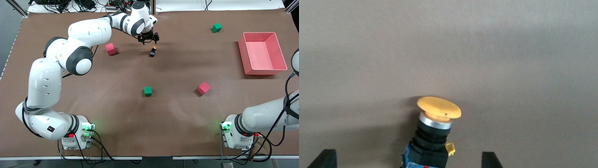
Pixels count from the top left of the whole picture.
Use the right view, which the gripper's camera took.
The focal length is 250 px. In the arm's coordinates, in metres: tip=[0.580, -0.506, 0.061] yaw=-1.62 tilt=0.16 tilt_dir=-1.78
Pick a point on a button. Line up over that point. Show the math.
Button: pixel (430, 144)
Going straight down, the gripper lands at: (402, 130)
Gap right in the picture ≈ 0.021 m
Gap up in the picture ≈ -0.005 m
Picture right, in the arm's axes = (cos(yaw), sin(yaw)) = (cos(-1.62), sin(-1.62)) = (-0.049, -0.999)
Picture up, in the arm's axes = (-sin(yaw), cos(yaw)) = (0.999, -0.049)
Move = gap right * picture right + gap up * picture up = 0.021 * (-0.049, -0.999) + (-0.005) * (0.999, -0.049) = (-0.006, -0.021) m
Goal = tip + move = (0.580, -0.506) + (-0.006, -0.021) = (0.574, -0.527) m
Length of the move = sqrt((-0.006)^2 + (-0.021)^2) = 0.022 m
Lined up before moving (within 0.02 m)? 0.022 >= 0.02, so no
